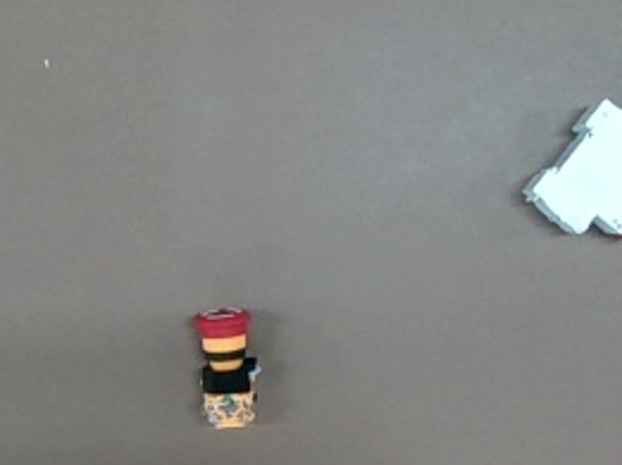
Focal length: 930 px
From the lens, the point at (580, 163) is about 23.4in away.
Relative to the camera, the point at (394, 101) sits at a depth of 24.8in.
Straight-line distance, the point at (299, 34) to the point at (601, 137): 8.1in.
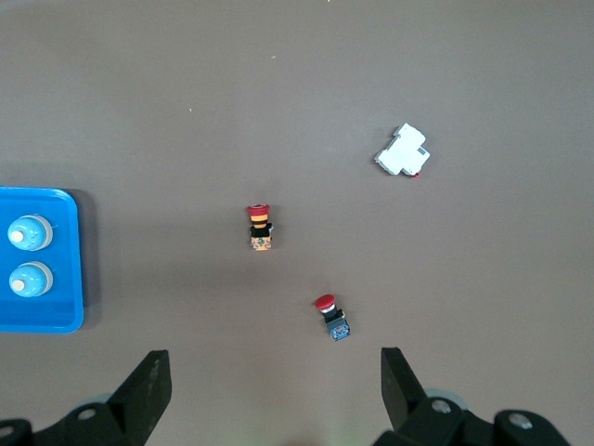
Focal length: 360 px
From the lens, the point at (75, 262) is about 24.6in away.
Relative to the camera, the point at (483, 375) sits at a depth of 27.2in.
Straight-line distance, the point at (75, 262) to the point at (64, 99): 11.1in.
